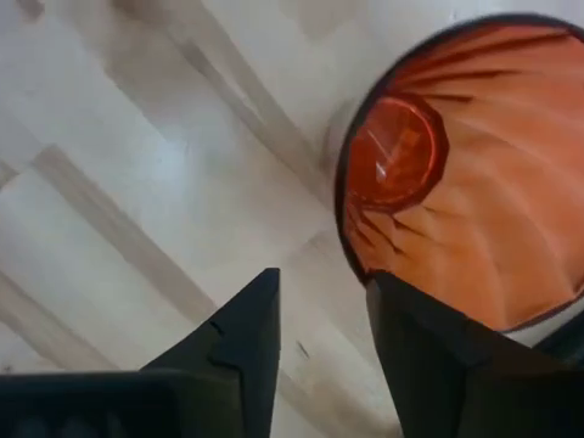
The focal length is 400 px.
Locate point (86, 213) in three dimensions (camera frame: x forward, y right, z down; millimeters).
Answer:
(213, -110, -3)

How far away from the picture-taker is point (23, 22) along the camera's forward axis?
19.0 centimetres

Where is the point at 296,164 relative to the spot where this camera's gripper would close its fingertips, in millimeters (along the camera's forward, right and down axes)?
(105, -10, -48)

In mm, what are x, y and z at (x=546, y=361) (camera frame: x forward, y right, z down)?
(65, 42, 24)

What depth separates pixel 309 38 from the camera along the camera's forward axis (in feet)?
0.654

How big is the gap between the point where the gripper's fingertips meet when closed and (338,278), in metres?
0.124

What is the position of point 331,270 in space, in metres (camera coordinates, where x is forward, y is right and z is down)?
(0.229, 0.023, 0.030)

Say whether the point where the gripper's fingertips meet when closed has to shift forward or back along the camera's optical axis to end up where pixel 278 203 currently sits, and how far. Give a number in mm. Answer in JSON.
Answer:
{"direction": "forward", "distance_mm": 110}

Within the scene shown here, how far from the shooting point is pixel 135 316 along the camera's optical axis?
22.9 cm

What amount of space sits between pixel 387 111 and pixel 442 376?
159 mm

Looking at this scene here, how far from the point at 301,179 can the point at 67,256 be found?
13.5 centimetres

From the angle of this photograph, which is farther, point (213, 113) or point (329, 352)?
point (329, 352)

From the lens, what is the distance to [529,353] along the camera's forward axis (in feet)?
0.213

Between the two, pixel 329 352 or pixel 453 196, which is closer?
pixel 453 196

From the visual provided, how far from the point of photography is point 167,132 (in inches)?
8.10

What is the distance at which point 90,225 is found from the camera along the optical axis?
0.704 feet

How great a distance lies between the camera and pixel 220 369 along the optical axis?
0.056 meters

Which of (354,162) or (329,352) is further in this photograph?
(329,352)

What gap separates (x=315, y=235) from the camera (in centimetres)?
22.4

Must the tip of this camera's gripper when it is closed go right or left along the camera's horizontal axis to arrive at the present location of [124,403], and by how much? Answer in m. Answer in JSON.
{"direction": "left", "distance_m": 0.026}

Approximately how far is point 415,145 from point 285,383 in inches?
6.38

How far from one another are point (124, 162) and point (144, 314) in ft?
0.286

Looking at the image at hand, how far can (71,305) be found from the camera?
0.225m

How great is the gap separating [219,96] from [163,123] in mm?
32

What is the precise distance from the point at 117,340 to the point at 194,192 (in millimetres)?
100
